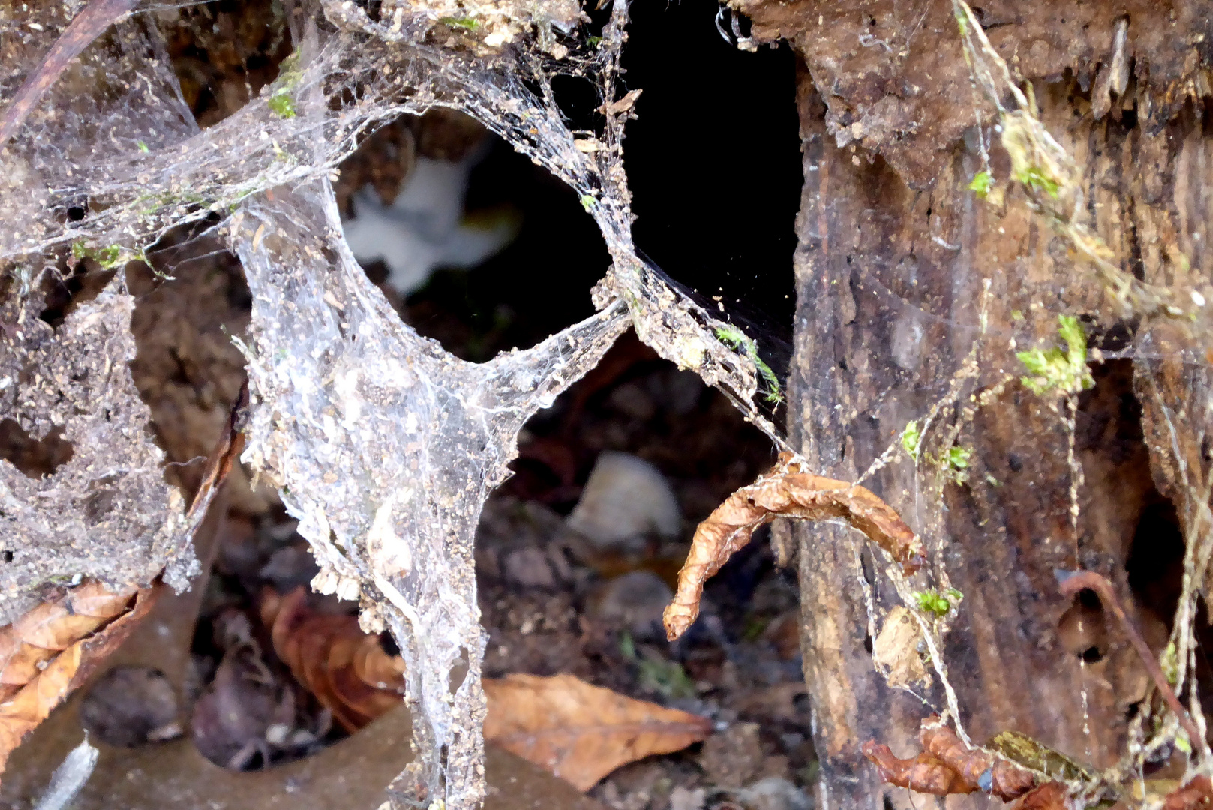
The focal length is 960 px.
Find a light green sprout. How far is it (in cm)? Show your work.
Location: (1061, 361)
Endpoints: (1037, 393), (1081, 324)
Span in the image = √((1081 - 1037)² + (393 - 324)²) = 82 px
Actual span ≈ 1.5 cm
Distance from the camera = focal length · actual span / span in the image = 960 · 1.5 / 82 = 17.6 cm
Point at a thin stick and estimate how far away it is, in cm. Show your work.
Location: (1136, 642)
Endpoints: (1081, 571), (1202, 740)
Span in the image = √((1202 - 1081)² + (740 - 571)²) = 208 px
Actual span ≈ 3.8 cm
Distance from the camera = focal length · actual span / span in the image = 960 · 3.8 / 208 = 17.5 cm
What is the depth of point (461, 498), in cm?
23.1
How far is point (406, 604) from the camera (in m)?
0.216
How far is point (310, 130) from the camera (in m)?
0.217
